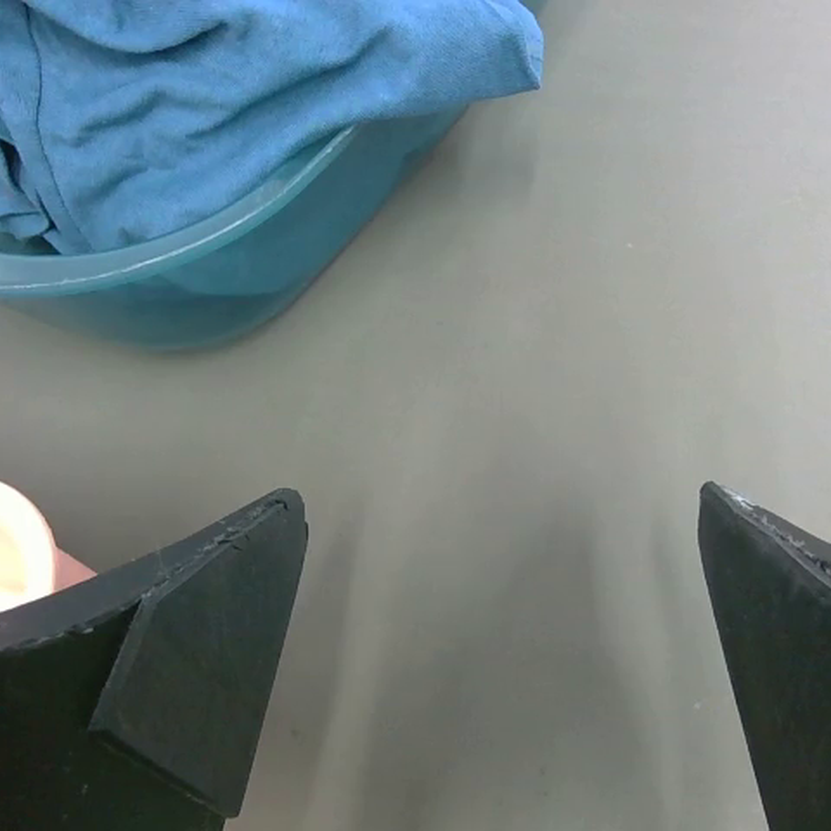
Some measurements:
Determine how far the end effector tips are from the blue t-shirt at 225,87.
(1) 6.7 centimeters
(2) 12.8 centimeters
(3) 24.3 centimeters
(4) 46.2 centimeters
2

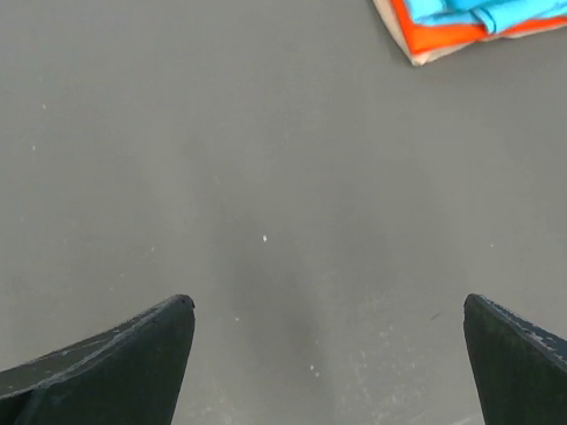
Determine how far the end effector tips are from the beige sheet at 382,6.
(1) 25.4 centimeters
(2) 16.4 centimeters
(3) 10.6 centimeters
1

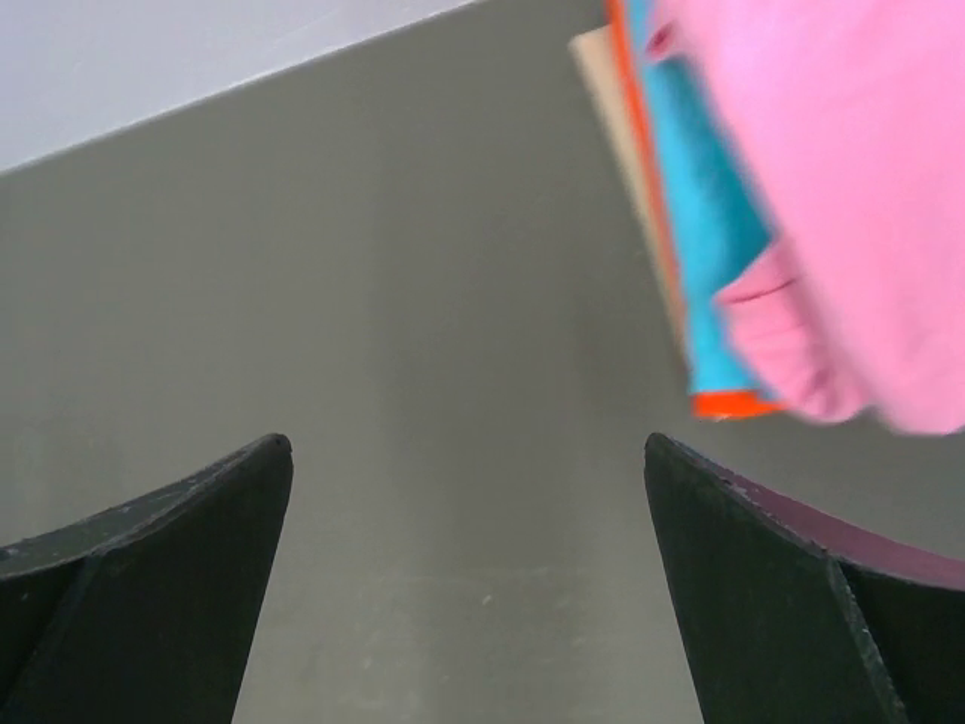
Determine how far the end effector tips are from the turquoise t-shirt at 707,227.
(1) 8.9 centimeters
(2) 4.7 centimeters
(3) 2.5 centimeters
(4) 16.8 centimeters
4

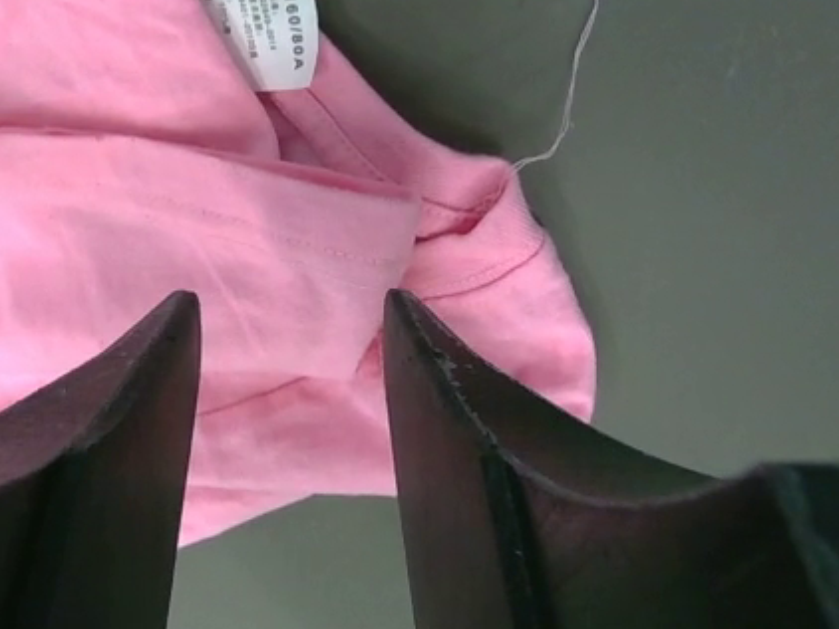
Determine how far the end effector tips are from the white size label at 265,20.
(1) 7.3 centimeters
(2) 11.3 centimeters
1

